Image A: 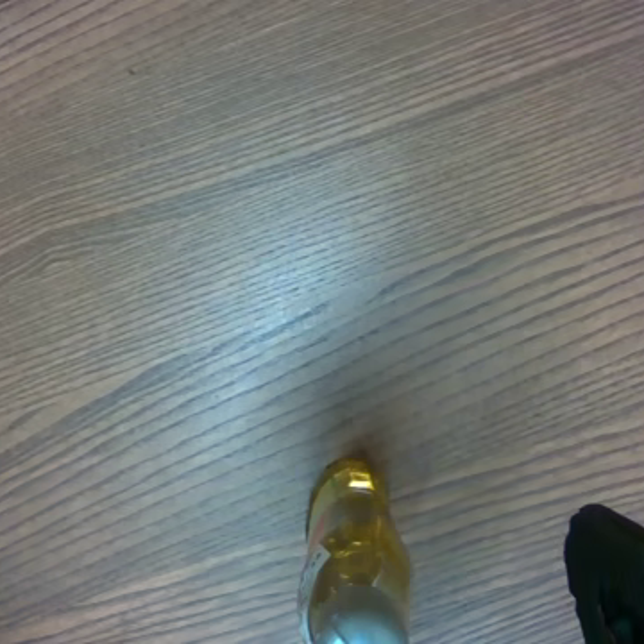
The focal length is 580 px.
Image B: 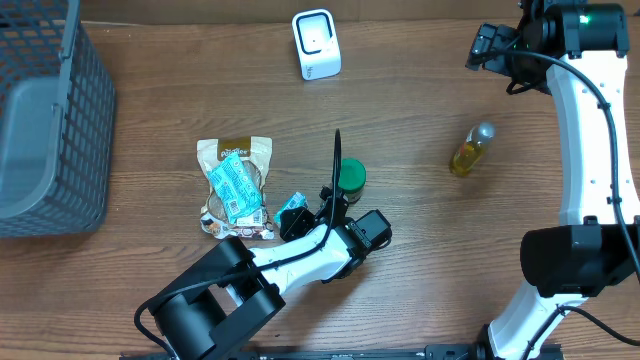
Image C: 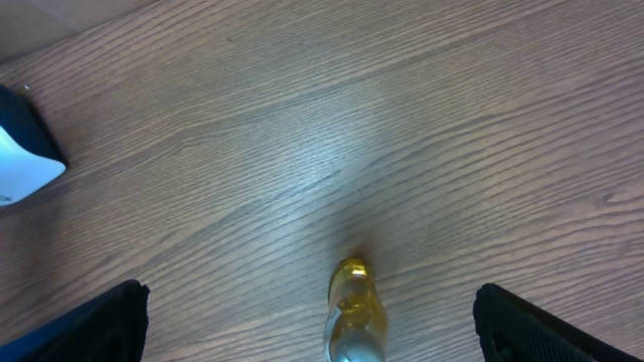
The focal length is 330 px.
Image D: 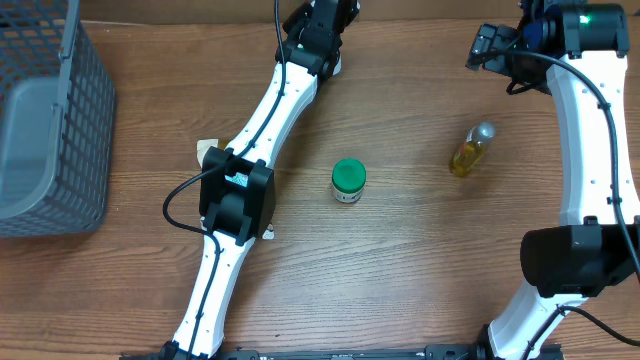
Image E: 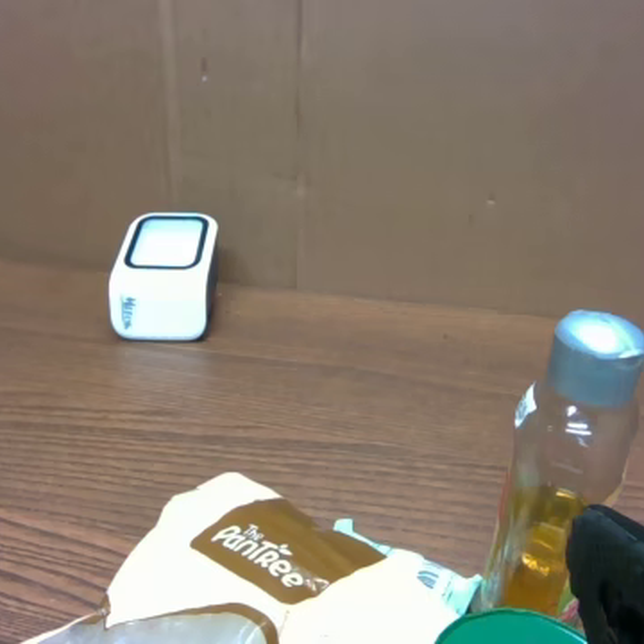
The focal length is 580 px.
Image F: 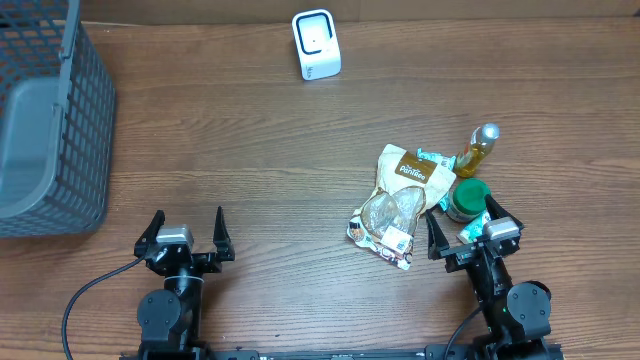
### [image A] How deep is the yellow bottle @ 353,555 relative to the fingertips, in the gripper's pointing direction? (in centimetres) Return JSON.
{"estimate_cm": 8.3}

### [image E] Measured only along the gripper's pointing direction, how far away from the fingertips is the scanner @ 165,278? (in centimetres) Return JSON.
{"estimate_cm": 41.9}

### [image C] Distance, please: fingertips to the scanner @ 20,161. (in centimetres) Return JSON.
{"estimate_cm": 37.6}

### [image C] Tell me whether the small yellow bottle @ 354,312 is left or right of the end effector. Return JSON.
{"estimate": "right"}

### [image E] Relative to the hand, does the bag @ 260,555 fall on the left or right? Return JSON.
{"estimate": "left"}

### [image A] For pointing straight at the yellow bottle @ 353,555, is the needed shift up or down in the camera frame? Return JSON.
{"estimate": "down"}

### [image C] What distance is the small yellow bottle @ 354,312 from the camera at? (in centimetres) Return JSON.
{"estimate_cm": 21.0}

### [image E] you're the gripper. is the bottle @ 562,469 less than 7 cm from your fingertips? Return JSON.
{"estimate": false}

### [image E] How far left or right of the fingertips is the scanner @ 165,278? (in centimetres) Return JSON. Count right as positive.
{"right_cm": -11.6}

